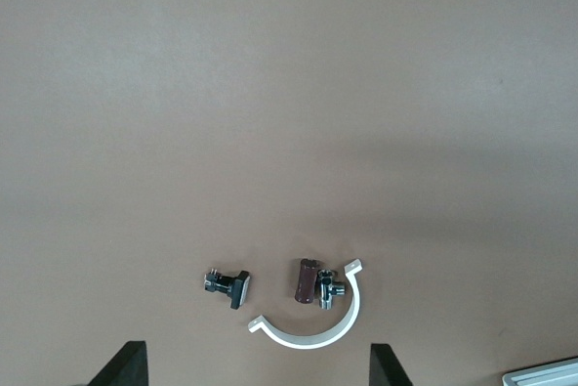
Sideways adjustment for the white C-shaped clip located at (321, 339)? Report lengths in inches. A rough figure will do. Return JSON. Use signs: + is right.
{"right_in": 3}

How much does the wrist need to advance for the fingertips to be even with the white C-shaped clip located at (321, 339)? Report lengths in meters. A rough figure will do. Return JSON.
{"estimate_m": 0.41}

